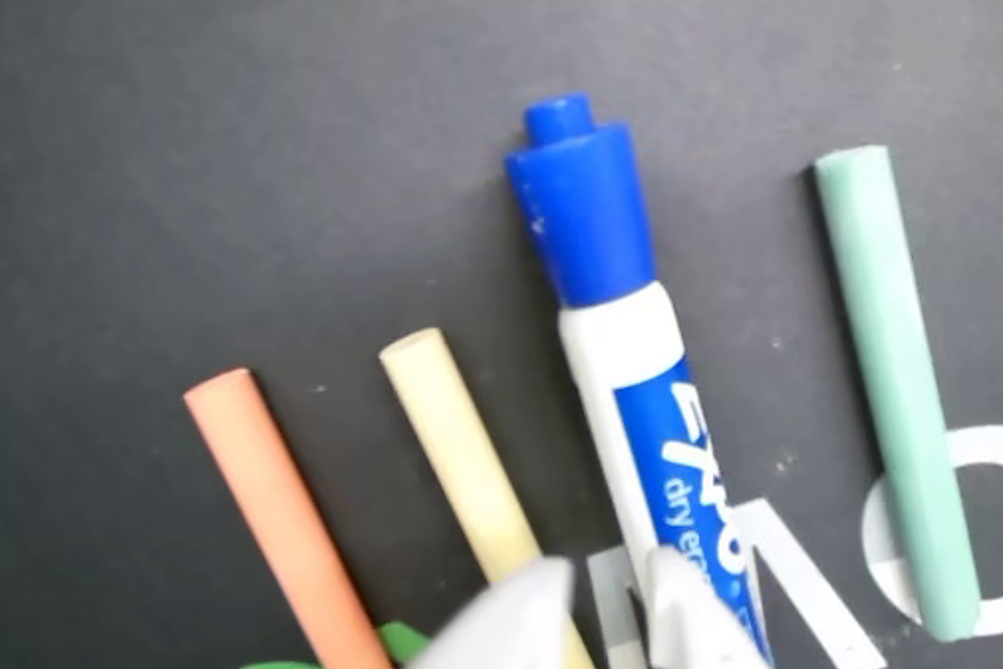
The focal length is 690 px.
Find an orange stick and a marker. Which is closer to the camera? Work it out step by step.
Orange stick: at (225, 405), depth ≈ 11.0 cm
Marker: at (574, 179), depth ≈ 8.8 cm
Compare the depths: 8.8 < 11.0
Answer: marker
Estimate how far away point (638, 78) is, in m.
0.102
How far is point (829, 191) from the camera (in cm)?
9.8
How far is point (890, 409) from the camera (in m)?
0.104
